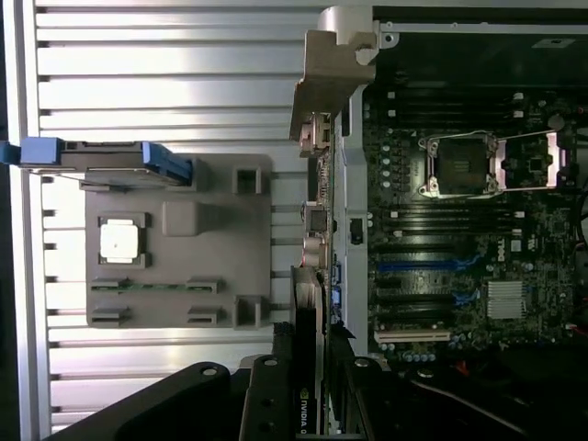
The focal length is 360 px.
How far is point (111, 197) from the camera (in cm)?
42.5
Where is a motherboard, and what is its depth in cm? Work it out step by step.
Position in the image: (472, 172)
Opposite edges: (460, 357), (474, 89)
Size in pixels = √((474 − 460)² + (357 − 89)²) = 268 px
True size ≈ 31.5 cm
Depth = focal length × true size ÷ size in pixels = 360 × 31.5 ÷ 268 = 42.3 cm
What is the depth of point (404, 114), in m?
0.42
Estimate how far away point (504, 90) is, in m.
0.42
